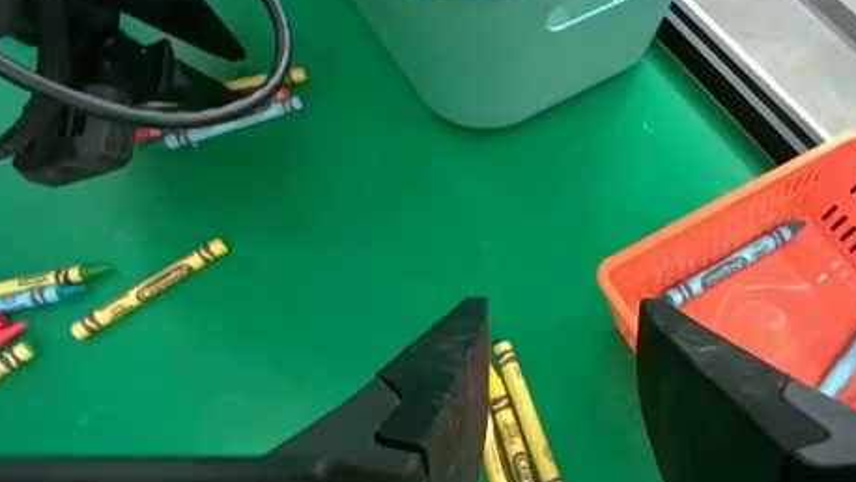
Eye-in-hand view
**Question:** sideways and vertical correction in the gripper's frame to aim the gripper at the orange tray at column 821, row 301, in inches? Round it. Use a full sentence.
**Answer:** Aligning the claw with the orange tray at column 821, row 301 in the gripper's frame takes 6 inches to the right and 3 inches down.

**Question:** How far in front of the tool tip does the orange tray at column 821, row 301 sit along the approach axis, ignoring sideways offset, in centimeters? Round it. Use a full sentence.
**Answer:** Measured along the approach axis, the fingertips are short of the orange tray at column 821, row 301 by 17 centimeters.

